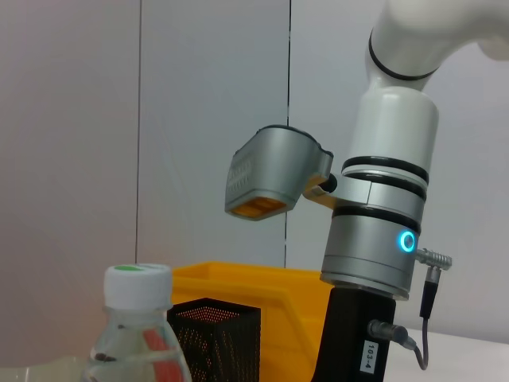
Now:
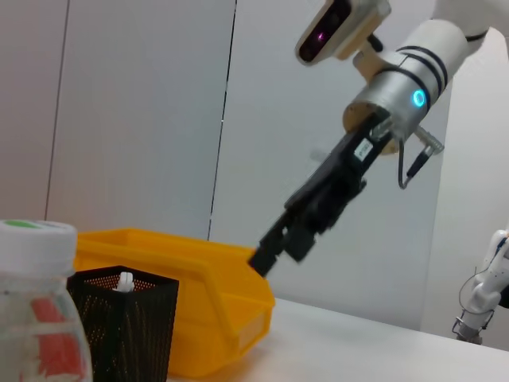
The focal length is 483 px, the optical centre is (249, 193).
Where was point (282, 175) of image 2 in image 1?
hidden
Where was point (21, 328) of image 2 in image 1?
[135, 356]
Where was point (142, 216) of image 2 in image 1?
[221, 249]
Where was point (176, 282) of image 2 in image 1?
[258, 310]
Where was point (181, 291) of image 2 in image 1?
[264, 319]
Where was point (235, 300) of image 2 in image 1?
[317, 324]
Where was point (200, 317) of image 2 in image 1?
[284, 342]
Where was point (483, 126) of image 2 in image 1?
out of view
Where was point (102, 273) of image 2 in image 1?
[191, 306]
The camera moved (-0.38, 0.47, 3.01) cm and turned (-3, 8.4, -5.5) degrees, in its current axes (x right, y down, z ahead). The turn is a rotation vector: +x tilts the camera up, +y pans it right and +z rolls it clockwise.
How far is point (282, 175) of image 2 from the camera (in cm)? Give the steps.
Same point in image 1: hidden, so can't triangulate
Estimated depth ~ 89.7 cm
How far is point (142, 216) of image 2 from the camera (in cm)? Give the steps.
Same point in image 1: (221, 249)
Lens distortion: small
Corrected for the turn = (221, 249) rotated by (3, -8.4, 5.5) degrees = (145, 218)
Parallax in x = 145 - 142 = 3 px, too small to triangulate
Estimated depth ~ 74.5 cm
